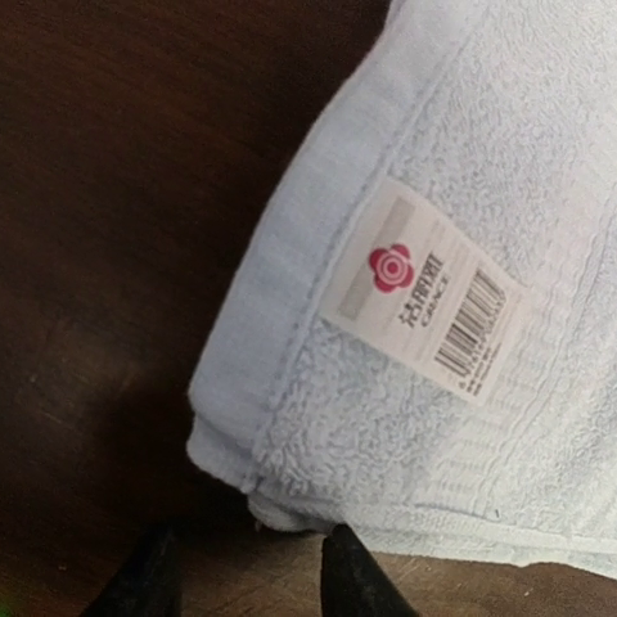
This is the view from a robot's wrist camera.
* **the towel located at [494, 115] along-axis offset from the fingertips (millimetres):** 29
* **fingertips to the white printed care label (millimetres):** 69
* **TCP line-up move for the towel (millimetres):** 55 to the right, 96 up
